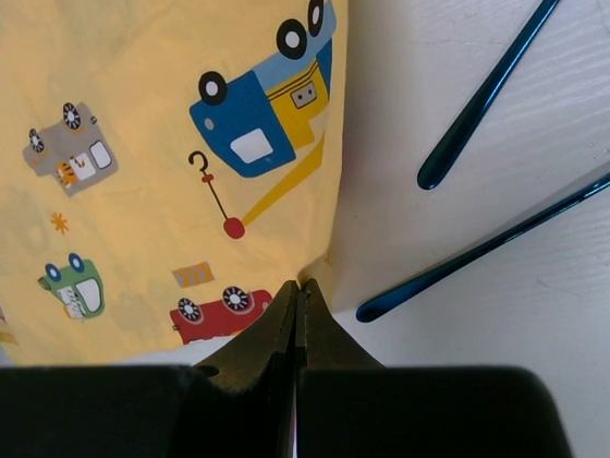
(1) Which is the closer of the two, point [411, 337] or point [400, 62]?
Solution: point [400, 62]
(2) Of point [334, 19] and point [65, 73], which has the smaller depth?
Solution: point [334, 19]
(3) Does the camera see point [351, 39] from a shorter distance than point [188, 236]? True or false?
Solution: True.
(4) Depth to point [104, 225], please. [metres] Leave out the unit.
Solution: 0.326
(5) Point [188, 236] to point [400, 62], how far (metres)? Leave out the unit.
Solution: 0.172
